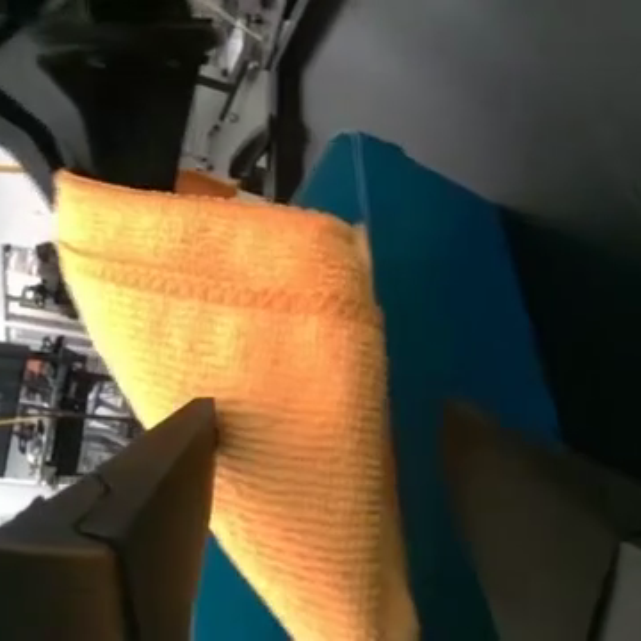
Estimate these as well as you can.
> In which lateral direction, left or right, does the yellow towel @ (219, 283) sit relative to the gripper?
left
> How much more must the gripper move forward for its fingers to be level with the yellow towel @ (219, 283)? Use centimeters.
1.6 cm
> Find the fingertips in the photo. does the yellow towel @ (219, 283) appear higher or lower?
higher
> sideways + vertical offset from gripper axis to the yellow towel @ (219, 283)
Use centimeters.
left 2.2 cm, up 2.4 cm
